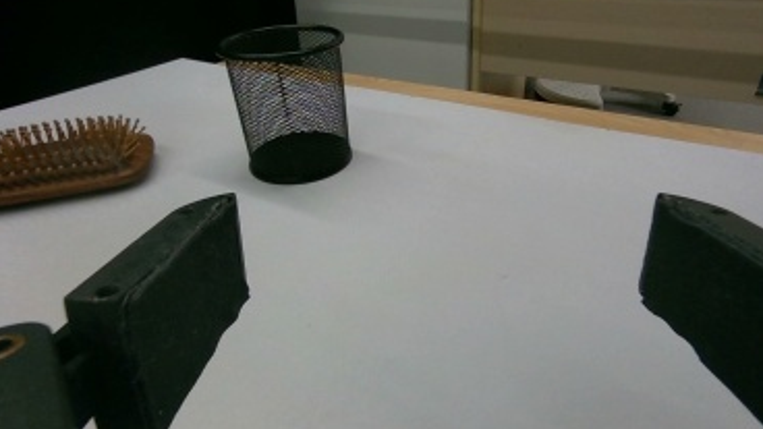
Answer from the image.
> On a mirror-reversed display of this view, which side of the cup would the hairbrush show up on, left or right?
right
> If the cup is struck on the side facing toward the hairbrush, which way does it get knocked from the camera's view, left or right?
right
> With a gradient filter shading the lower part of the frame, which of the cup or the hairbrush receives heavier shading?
the hairbrush
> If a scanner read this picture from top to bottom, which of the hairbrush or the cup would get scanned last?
the hairbrush
